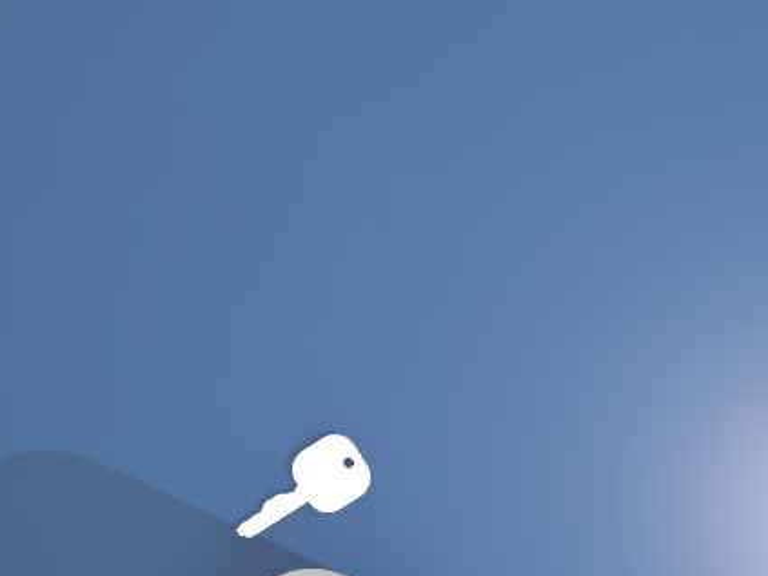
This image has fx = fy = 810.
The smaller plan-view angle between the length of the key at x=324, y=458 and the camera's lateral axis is 33°.
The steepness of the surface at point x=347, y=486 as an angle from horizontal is 0°.
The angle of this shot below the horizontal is 87°.
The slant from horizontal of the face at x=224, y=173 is 0°.
